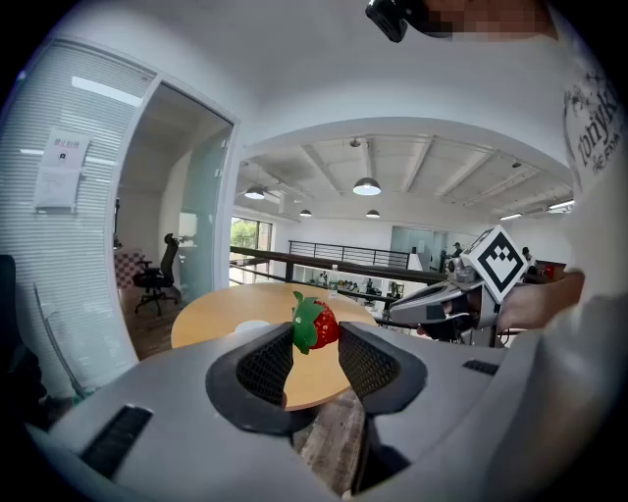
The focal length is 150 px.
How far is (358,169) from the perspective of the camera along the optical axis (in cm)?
418.7

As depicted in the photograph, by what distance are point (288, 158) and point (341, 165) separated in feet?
5.19

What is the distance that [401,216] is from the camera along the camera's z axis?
18.354 ft

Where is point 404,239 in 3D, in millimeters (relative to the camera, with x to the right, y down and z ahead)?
(3899, -466, 5801)

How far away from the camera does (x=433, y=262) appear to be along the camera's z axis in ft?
17.77

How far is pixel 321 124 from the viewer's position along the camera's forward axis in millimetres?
1046

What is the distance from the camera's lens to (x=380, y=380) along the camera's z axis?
6.2cm

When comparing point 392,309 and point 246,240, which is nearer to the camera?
point 392,309

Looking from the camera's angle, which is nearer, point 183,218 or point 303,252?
point 183,218

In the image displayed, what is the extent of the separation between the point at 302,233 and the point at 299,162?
145.22 inches

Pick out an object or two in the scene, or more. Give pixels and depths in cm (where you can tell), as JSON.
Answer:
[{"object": "plate", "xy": [252, 325]}, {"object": "strawberry", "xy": [317, 323], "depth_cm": 10.2}, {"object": "worktop", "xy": [227, 315], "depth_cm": 61.0}]

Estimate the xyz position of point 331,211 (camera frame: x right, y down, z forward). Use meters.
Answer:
(0.768, -1.794, 6.592)

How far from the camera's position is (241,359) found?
0.06 metres

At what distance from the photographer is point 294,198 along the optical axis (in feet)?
16.58

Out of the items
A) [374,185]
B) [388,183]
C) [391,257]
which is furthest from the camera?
[391,257]

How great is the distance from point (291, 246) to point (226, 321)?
6.98 meters

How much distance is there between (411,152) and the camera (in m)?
3.04

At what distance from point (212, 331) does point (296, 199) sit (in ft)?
17.11
